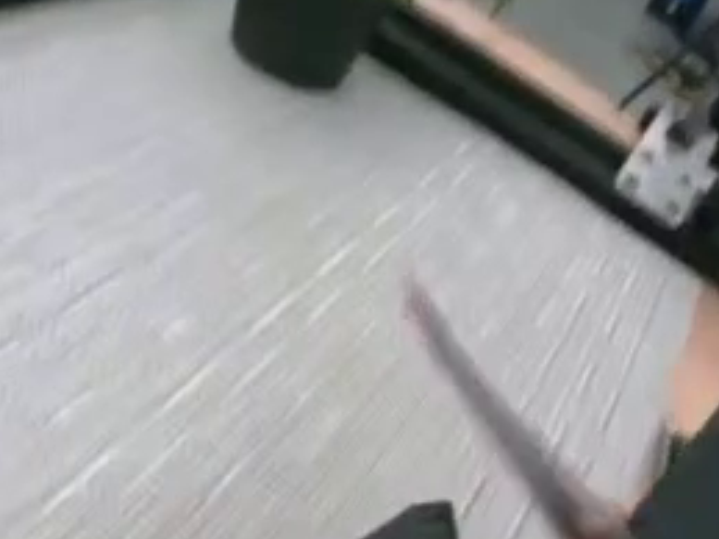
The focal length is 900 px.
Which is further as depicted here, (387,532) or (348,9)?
(348,9)

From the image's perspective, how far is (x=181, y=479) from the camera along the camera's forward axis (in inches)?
12.08

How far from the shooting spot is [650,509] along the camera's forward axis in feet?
0.525

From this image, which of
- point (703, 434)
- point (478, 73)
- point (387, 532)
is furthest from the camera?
point (478, 73)

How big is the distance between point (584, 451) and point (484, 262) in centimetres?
12.3

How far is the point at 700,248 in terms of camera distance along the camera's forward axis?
544 mm

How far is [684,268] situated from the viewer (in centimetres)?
54.8

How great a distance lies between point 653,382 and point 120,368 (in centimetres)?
25.5

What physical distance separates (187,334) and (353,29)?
216mm

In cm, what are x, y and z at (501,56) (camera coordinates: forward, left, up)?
(65.2, -10.2, 15.1)

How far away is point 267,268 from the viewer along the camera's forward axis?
40.4 cm

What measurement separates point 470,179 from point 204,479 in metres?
0.276

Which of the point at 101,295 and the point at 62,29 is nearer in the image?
the point at 101,295

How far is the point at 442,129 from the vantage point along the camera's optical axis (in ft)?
1.847

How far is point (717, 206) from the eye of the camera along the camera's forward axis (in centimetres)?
55.1

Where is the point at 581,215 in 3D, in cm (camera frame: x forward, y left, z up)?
(54.9, -13.7, 3.4)

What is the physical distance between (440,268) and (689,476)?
289mm

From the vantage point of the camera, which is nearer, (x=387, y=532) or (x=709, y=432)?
(x=387, y=532)

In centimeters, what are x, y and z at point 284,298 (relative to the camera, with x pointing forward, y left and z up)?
(39.2, 2.9, -1.3)

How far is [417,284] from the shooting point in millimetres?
432

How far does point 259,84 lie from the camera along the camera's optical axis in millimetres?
518

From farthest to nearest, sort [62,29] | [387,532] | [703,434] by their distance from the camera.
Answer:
[62,29] → [703,434] → [387,532]
